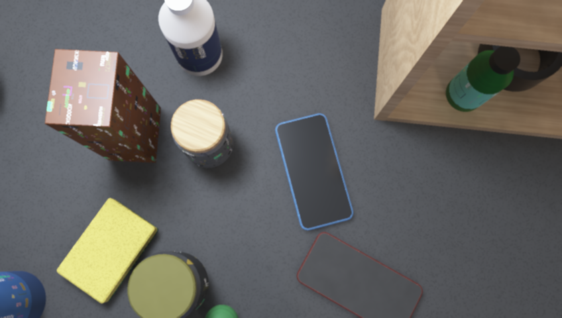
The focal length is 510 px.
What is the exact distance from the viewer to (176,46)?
0.62 m

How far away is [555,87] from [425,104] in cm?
18.3

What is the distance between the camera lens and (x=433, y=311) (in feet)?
2.17

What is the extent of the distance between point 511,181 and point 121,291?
538 mm

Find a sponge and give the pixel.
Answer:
[107, 250]

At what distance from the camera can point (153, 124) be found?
0.67 meters

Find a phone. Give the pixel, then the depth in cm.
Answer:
(313, 171), 68.4 cm

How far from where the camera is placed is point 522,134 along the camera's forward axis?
2.308 feet

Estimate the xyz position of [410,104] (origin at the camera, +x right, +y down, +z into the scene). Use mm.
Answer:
(176, -74, 697)

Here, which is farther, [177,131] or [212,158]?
[212,158]

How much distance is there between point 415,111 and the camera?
2.279 ft

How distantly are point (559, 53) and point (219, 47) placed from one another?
44.4 centimetres

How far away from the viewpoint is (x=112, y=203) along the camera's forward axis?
655 millimetres

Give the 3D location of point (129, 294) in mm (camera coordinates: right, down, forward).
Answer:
(-167, 150, 565)

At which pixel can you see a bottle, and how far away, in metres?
(482,78), 0.599 metres

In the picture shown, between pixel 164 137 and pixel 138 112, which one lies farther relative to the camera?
pixel 164 137

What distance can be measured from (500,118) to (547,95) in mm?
76

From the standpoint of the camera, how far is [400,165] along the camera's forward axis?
0.70 metres

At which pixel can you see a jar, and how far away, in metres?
[168, 285], 0.567 metres

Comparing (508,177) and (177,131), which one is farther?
(508,177)

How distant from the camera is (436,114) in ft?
2.28
